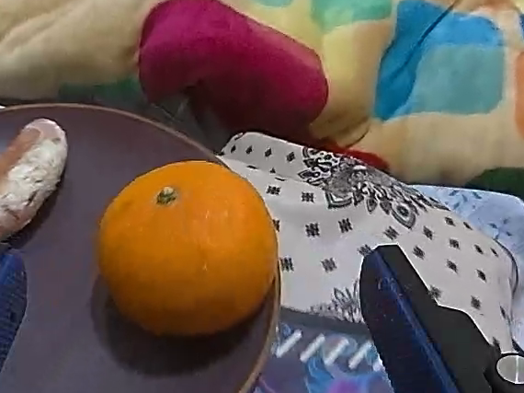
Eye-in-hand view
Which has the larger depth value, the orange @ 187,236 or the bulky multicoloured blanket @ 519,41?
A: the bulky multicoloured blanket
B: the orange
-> A
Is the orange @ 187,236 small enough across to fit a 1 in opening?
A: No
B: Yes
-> A
